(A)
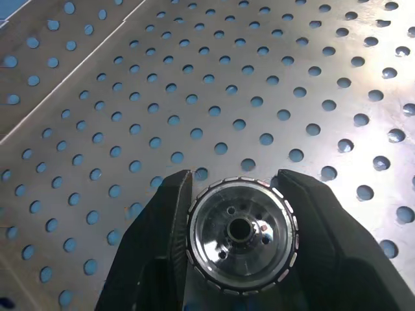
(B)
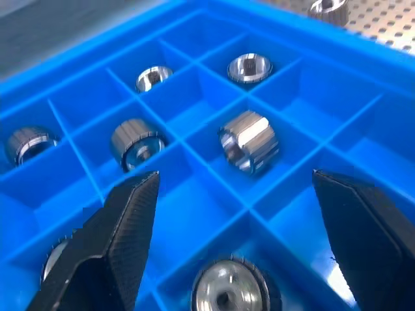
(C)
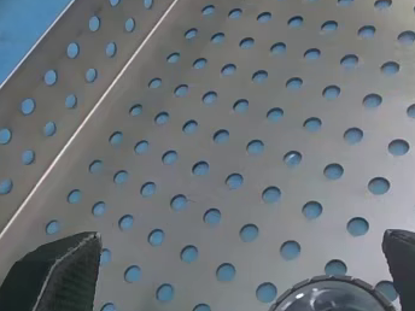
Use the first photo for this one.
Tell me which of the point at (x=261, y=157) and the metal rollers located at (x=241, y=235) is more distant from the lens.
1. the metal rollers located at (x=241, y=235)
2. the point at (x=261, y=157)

2. the point at (x=261, y=157)

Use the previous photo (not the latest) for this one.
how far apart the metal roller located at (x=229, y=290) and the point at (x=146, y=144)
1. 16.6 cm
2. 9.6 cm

2. 9.6 cm

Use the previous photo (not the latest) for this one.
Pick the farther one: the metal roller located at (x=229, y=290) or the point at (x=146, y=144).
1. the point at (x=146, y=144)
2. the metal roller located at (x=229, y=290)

1. the point at (x=146, y=144)

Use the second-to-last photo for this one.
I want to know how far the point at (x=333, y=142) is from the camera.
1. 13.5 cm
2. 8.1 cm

1. 13.5 cm

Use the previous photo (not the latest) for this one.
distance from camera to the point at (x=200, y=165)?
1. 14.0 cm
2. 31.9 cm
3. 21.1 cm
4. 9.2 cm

1. 14.0 cm

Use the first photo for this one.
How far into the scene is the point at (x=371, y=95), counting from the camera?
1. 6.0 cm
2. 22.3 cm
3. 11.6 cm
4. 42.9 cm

3. 11.6 cm

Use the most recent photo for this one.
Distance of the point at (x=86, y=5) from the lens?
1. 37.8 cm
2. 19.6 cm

2. 19.6 cm

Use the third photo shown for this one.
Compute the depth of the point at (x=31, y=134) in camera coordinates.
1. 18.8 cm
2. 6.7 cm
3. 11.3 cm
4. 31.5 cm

1. 18.8 cm

